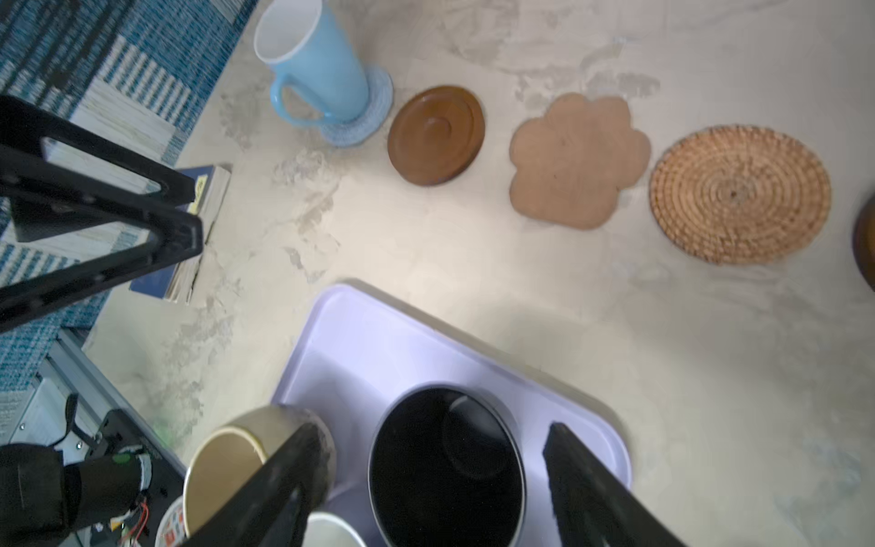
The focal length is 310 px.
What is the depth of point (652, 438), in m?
0.220
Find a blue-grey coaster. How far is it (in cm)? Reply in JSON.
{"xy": [344, 135], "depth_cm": 38.2}
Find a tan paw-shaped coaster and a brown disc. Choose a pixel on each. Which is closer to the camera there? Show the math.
Tan paw-shaped coaster: at (579, 151), depth ≈ 27.9 cm
Brown disc: at (739, 183), depth ≈ 23.4 cm
Depths: 23.4 < 27.9
Closer: brown disc
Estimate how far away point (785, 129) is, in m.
0.236
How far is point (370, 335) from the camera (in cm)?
31.0
